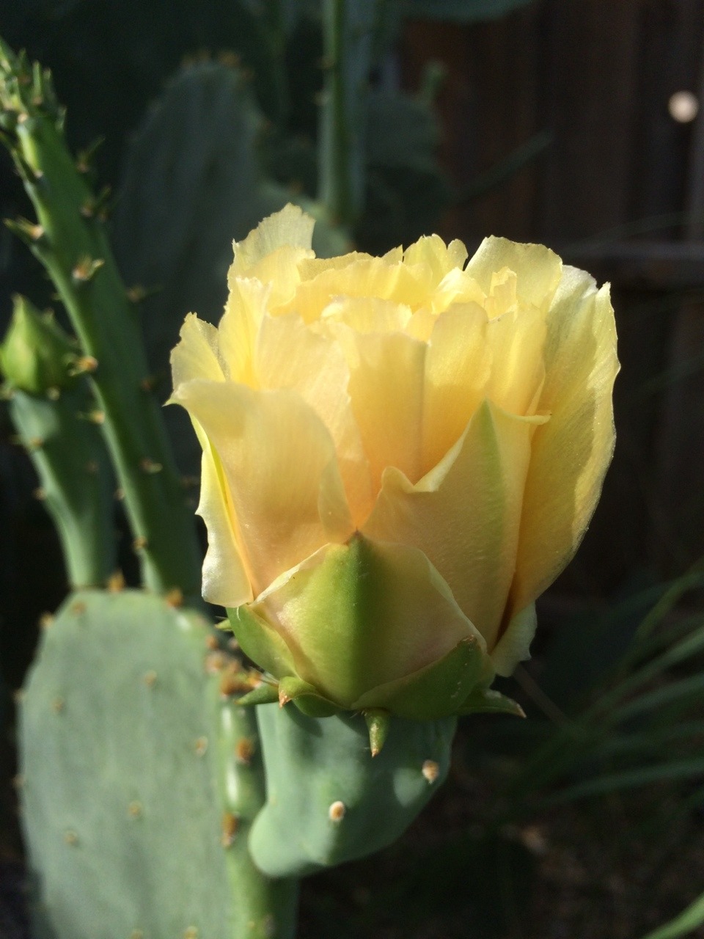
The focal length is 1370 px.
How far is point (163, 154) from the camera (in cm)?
42.8
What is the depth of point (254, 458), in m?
0.18
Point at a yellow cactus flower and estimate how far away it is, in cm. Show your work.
Pixel: (397, 458)
Opposite edges: (356, 709), (431, 235)
Apparent size = sqrt((431 - 356)**2 + (709 - 235)**2) = 480 px
Real size ~ 6.3 cm
Distance = focal length * real size / apparent size = 1370 * 6.3 / 480 = 18.0 cm
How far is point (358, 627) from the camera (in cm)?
18.4
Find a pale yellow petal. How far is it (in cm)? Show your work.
Pixel: (569, 434)
Opposite edges: (521, 609), (592, 279)
Apparent size = sqrt((592 - 521)**2 + (609 - 279)**2) = 338 px
Real size ~ 4.5 cm
Distance = focal length * real size / apparent size = 1370 * 4.5 / 338 = 18.2 cm
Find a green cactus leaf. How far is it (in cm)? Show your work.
Pixel: (194, 208)
Opposite edges: (183, 470), (214, 62)
Apparent size = sqrt((214 - 183)**2 + (470 - 62)**2) = 409 px
Real size ~ 12.9 cm
Distance = focal length * real size / apparent size = 1370 * 12.9 / 409 = 43.2 cm
